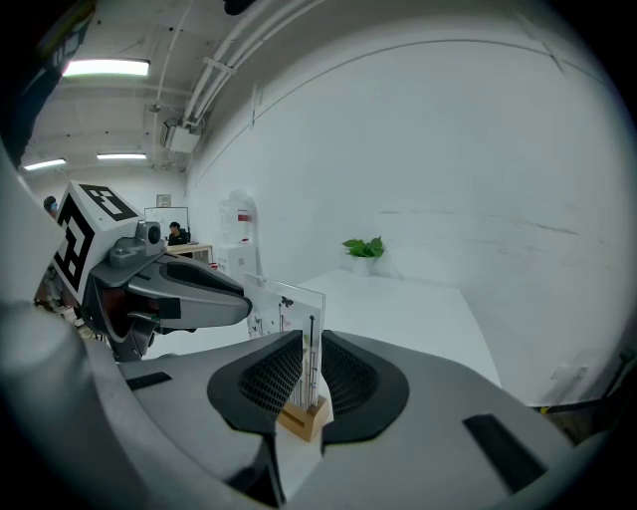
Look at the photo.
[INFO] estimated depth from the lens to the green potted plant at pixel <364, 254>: 649 mm
